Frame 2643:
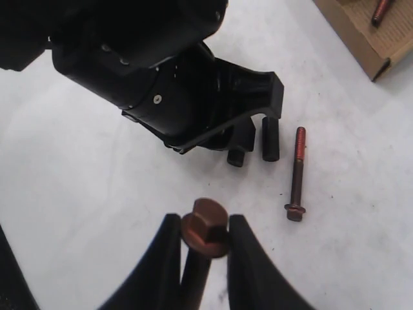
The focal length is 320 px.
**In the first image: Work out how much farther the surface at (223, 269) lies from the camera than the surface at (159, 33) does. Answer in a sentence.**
The gap is 14.8 cm.

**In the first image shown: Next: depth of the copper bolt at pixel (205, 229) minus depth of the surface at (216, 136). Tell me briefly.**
-14.3 cm, approximately.

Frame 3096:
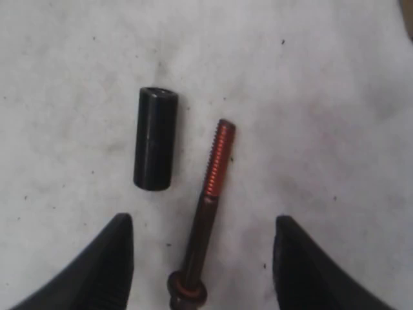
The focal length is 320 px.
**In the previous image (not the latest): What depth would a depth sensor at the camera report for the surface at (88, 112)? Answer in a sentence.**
The surface at (88, 112) sits about 33.6 cm away.

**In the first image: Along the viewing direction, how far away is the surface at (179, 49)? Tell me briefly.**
Somewhere near 14.5 cm.

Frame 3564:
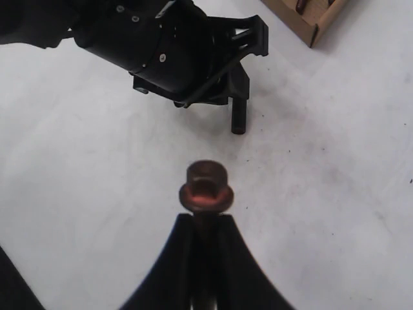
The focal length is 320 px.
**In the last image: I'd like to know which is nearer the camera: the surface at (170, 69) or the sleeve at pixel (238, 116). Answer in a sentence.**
Pretty sure it's the surface at (170, 69).

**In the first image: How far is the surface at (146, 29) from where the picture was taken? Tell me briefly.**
Close to 13.4 cm.

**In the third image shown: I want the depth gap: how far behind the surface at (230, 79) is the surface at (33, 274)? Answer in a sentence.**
I'd say 9.1 cm.

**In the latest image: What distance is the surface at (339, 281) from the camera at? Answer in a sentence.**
It's 29.3 cm away.

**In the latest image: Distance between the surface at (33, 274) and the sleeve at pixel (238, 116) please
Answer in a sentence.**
My estimate is 28.2 cm.

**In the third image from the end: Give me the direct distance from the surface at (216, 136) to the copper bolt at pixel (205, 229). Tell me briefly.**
Estimated: 14.7 cm.

